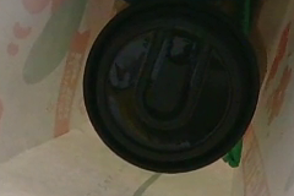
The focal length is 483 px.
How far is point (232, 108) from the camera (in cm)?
23.3
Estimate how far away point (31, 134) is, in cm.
23.7
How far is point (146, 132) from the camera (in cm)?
24.1
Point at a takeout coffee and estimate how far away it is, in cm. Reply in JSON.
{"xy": [170, 85], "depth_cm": 23.4}
